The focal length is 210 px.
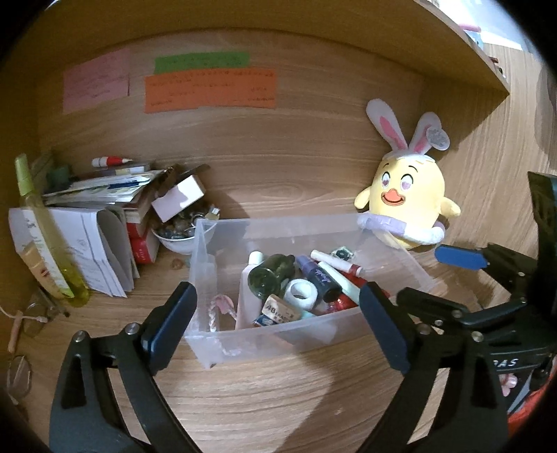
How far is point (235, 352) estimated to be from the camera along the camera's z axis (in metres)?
0.165

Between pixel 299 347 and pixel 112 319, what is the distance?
0.235 metres

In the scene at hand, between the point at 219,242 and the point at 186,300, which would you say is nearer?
the point at 186,300

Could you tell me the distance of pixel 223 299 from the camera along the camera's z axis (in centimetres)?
23.0

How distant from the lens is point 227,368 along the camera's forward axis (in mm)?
177

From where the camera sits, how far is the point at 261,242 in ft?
0.970

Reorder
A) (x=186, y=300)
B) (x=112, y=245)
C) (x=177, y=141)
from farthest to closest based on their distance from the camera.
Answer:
(x=177, y=141) > (x=112, y=245) > (x=186, y=300)

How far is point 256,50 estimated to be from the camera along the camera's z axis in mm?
241

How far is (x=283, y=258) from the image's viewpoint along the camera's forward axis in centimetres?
26.4

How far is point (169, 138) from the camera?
0.285 metres

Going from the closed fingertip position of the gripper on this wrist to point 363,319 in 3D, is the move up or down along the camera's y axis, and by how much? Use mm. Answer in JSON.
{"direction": "down", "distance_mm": 57}

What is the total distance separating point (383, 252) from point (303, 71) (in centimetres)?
30.8

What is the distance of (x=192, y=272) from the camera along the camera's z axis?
0.606 ft

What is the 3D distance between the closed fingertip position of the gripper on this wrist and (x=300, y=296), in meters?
0.118

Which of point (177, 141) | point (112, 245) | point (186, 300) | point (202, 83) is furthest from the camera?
point (177, 141)

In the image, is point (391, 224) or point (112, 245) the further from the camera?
point (391, 224)

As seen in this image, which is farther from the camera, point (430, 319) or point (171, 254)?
point (171, 254)

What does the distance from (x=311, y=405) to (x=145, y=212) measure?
30.1cm

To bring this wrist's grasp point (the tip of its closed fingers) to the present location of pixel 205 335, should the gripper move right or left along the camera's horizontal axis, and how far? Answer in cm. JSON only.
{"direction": "left", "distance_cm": 5.3}

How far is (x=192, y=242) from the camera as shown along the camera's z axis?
0.897 ft

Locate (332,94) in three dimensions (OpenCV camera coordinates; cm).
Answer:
(9.3, -22.3, 30.8)

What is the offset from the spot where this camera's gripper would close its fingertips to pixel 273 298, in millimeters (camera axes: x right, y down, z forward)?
(-4, 43, 86)

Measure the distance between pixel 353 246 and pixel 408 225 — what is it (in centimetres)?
10.3

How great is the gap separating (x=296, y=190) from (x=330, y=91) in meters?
0.195

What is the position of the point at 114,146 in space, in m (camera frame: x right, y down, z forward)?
(-0.269, -0.129, 0.258)

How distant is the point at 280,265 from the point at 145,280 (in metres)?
0.197

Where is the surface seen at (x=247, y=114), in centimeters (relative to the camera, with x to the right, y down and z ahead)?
(-4.8, -17.2, 29.9)
